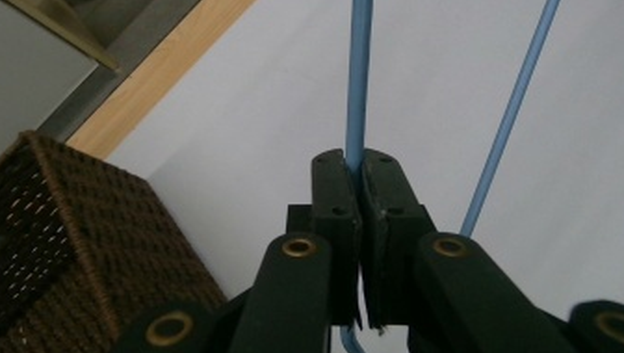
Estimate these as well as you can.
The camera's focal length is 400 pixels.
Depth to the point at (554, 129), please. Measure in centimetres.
27 centimetres

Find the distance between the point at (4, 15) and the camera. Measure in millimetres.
1113 millimetres

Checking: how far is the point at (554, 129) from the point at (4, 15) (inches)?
55 inches

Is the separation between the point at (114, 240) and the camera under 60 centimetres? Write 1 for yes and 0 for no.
1

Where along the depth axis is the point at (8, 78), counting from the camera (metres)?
1.21 metres

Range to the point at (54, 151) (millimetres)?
291 millimetres

